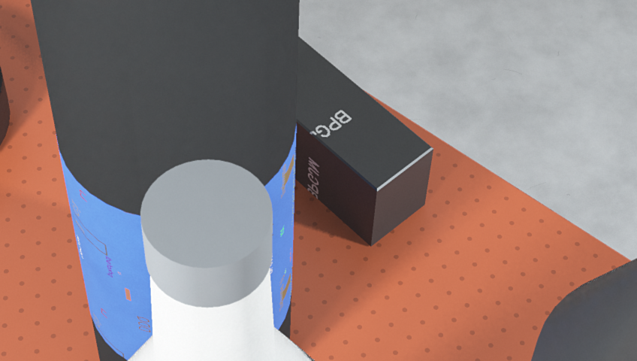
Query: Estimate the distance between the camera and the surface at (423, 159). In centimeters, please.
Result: 65.9
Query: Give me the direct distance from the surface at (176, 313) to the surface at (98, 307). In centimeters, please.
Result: 25.2
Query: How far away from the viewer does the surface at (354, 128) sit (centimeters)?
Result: 66.4
